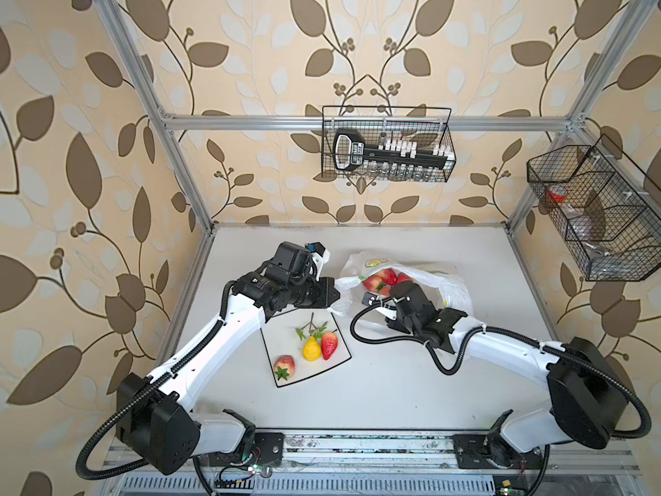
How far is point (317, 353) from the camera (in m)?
0.86
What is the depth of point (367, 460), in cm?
74.3
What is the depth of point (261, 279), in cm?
56.1
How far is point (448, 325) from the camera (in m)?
0.61
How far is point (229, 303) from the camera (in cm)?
52.2
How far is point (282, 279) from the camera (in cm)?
59.5
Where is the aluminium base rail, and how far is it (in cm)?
(311, 462), 74.0 cm
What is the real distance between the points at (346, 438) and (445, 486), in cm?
23.8
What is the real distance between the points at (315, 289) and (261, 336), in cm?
34.6
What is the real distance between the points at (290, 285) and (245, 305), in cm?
12.3
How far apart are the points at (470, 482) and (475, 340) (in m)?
0.39
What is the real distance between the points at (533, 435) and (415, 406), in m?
0.30
